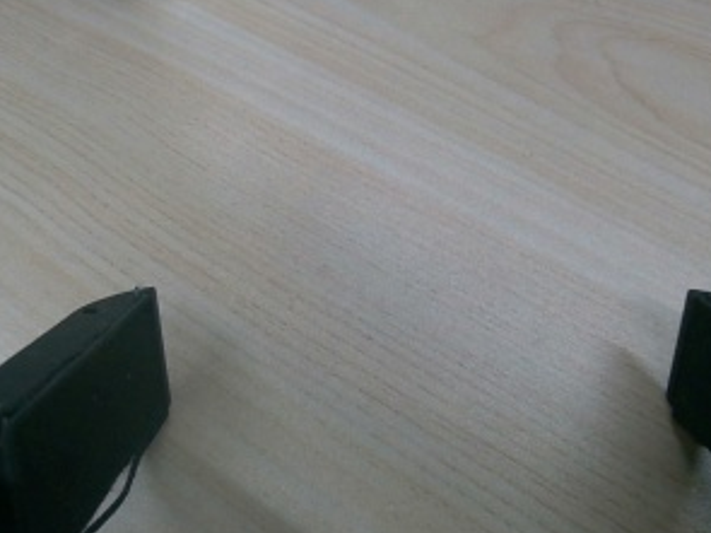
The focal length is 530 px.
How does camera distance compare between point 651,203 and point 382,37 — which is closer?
point 651,203

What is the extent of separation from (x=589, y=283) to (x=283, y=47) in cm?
9.8

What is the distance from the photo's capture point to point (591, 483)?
8.9 centimetres

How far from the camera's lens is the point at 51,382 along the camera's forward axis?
0.06 meters

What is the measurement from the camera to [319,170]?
0.12 m

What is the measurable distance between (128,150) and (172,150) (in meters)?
0.01

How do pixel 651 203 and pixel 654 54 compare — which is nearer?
pixel 651 203

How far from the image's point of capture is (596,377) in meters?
0.10

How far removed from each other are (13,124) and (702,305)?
15.1 centimetres

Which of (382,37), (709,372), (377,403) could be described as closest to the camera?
(709,372)

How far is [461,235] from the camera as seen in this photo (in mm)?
113

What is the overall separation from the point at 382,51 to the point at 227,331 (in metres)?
0.09

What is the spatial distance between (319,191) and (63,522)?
78 millimetres

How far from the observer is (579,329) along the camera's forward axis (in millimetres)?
102

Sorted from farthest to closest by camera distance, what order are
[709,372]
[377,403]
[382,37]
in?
[382,37] > [377,403] > [709,372]

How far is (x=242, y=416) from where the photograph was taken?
9.6cm

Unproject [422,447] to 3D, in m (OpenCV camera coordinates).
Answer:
(0.012, 0.032, 0.093)

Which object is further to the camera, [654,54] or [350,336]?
[654,54]

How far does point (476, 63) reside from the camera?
0.447ft

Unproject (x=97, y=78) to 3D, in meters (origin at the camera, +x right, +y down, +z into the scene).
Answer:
(-0.067, -0.049, 0.137)

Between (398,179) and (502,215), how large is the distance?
0.03 meters

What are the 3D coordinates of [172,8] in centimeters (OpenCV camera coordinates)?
(-5.2, -7.3, 14.9)

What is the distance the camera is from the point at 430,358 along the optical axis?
0.330 ft
